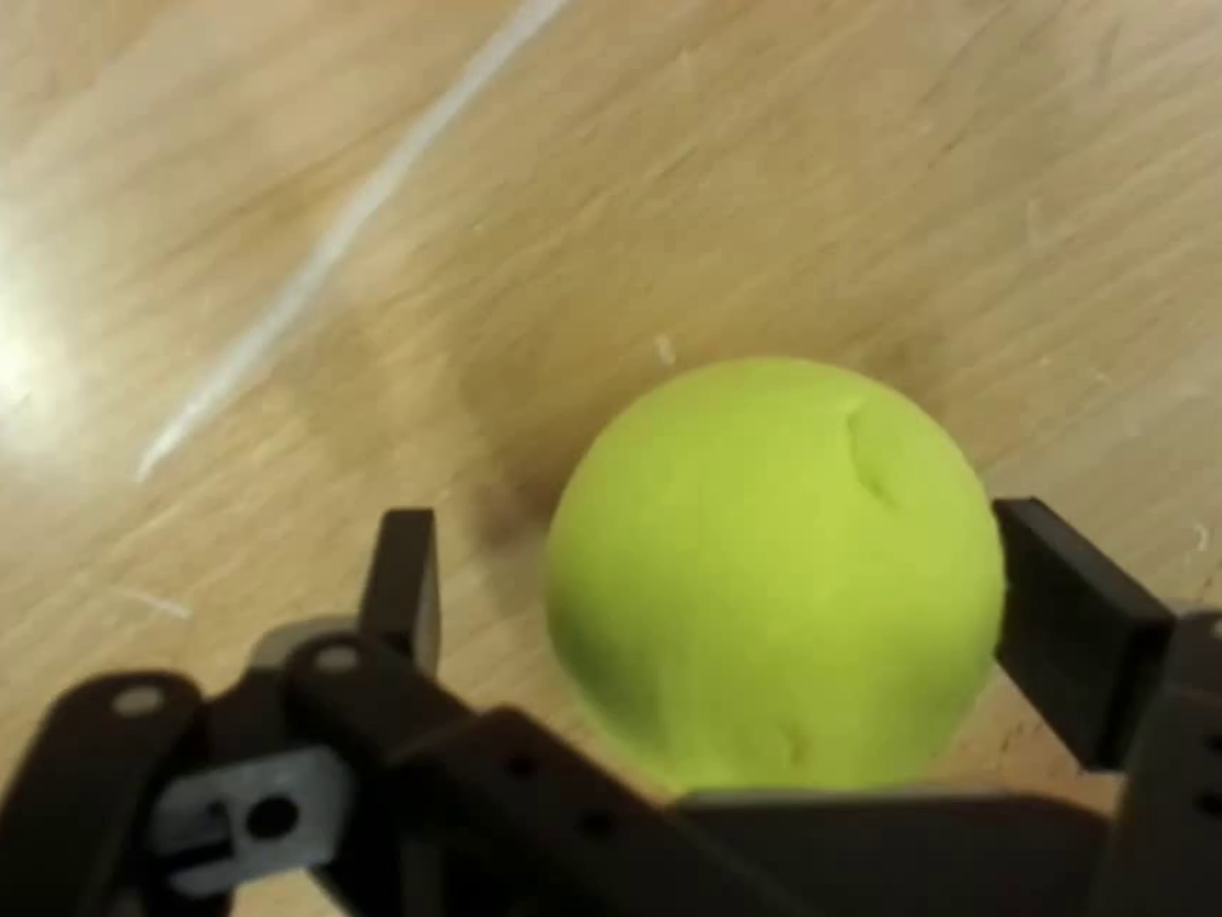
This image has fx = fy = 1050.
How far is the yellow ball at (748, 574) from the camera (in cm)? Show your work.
Physical size ≈ 5.9 cm
Endpoints: (544, 576), (1006, 572)
Apparent size = √((1006 − 544)² + (576 − 572)²) = 462 px
Depth = focal length × physical size / apparent size = 1050 × 5.9 / 462 = 13.4 cm
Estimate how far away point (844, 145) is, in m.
0.14
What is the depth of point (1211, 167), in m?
0.15
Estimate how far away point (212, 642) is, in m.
0.17
